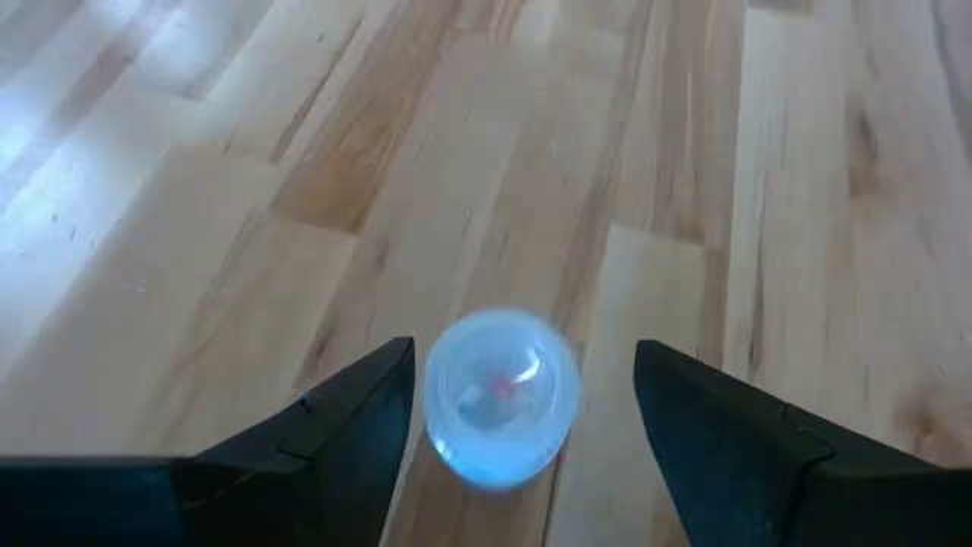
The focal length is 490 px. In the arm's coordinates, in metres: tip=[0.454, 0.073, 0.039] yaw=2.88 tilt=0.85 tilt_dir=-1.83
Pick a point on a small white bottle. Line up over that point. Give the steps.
Small white bottle: pixel (501, 366)
Where the gripper would land: (535, 363)
Offset right in the picture ≈ -0.008 m
Offset up in the picture ≈ -0.004 m
Picture right, in the arm's axes = (cos(yaw), sin(yaw)) = (cos(2.88), sin(2.88)) = (-0.966, 0.259)
Picture up, in the arm's axes = (-sin(yaw), cos(yaw)) = (-0.259, -0.966)
Move = offset right · picture right + offset up · picture up = -0.008 · (-0.966, 0.259) + (-0.004) · (-0.259, -0.966) = (0.009, 0.002) m
Target = tip + move = (0.454, 0.073) + (0.009, 0.002) = (0.463, 0.075) m
Distance to move = √(0.009² + 0.002²) = 0.009 m
Lined up before moving (within 0.02 m)? 0.009 < 0.02, so yes
